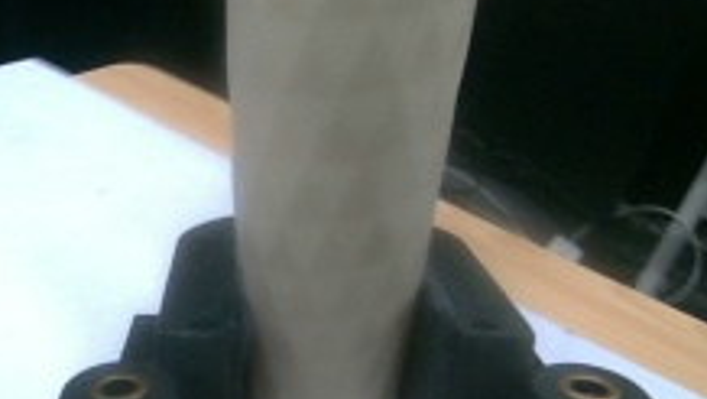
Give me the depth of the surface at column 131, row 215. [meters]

around 0.348 meters

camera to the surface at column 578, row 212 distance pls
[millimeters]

around 1785 millimeters

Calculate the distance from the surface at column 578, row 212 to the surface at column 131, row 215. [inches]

around 62.1 inches

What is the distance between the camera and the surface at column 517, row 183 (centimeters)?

around 191.3 centimeters

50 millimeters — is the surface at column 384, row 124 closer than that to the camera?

no

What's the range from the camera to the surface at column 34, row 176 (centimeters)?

around 36.0 centimeters

